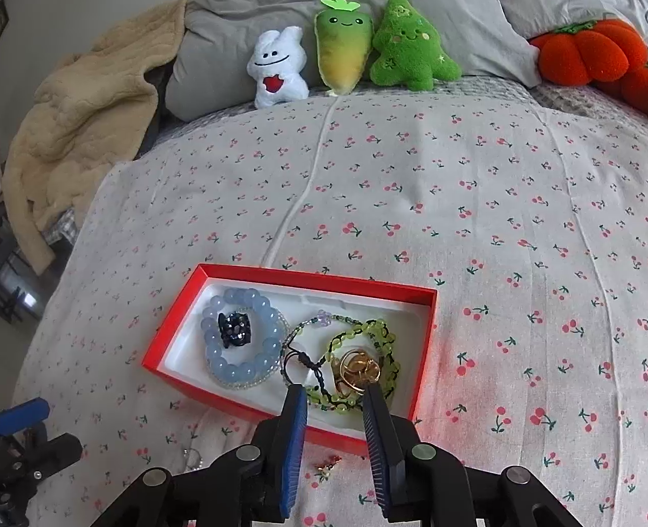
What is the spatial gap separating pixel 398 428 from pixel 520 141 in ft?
1.18

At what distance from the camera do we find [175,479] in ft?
0.20

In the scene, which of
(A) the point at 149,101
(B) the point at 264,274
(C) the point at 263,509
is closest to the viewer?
(C) the point at 263,509

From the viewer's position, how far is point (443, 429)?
159mm

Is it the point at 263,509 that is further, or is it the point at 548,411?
the point at 548,411

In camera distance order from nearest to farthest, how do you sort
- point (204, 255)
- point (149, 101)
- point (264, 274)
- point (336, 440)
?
1. point (336, 440)
2. point (264, 274)
3. point (204, 255)
4. point (149, 101)

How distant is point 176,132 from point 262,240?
2.118 ft

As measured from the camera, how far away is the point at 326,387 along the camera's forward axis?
0.543 ft

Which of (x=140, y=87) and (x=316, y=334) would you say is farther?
(x=140, y=87)

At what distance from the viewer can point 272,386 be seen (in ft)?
0.57

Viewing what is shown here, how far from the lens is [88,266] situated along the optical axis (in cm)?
46.0

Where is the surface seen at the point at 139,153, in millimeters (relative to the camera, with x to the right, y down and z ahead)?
(-478, -307, 683)

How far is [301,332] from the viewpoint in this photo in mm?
193

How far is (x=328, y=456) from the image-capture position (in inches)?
6.45

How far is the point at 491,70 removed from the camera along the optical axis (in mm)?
512

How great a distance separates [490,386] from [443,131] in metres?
0.29

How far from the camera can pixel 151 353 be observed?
18.8 cm

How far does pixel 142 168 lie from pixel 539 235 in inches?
25.01

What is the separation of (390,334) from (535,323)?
0.11 m

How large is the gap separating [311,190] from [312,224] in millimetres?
69

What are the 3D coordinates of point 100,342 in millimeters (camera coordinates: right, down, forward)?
(-254, 77, 281)

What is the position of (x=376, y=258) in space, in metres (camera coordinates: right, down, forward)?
(0.043, -0.004, 0.253)

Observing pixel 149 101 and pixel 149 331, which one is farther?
pixel 149 101
